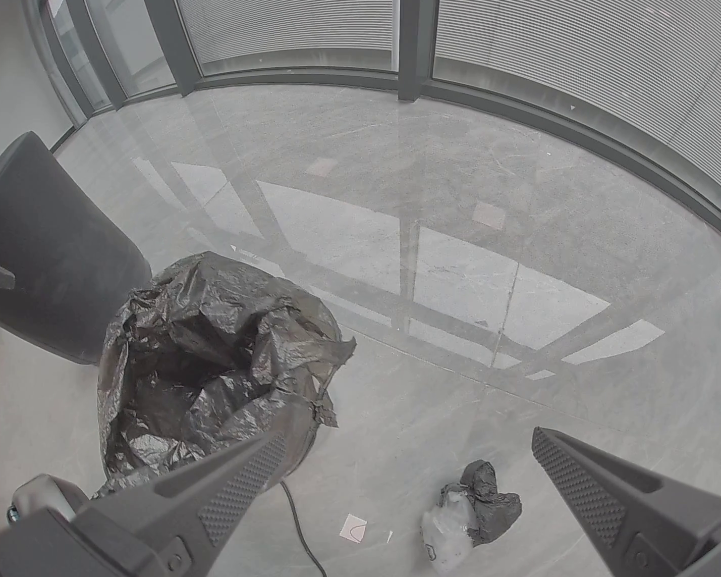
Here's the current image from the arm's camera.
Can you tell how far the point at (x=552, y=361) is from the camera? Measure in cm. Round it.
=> 37 centimeters
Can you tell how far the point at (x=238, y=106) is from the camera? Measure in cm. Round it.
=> 101 centimeters
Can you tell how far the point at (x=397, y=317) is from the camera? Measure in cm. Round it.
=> 45 centimeters
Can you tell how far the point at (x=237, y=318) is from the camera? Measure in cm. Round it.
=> 20 centimeters
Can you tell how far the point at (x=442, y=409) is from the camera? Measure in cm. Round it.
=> 37 centimeters
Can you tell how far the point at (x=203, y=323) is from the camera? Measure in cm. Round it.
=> 21 centimeters
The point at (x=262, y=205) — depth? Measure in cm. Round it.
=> 64 centimeters
